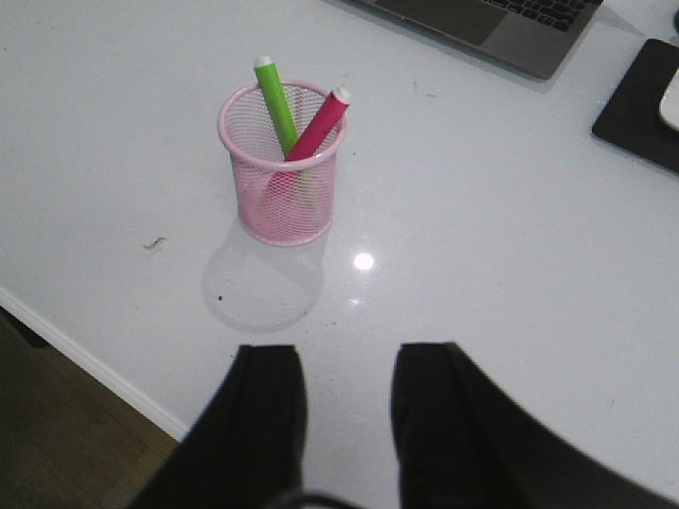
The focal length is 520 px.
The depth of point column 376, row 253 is 42.3 cm.
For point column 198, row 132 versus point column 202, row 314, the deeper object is point column 198, row 132.
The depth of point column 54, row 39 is 55.9 cm.
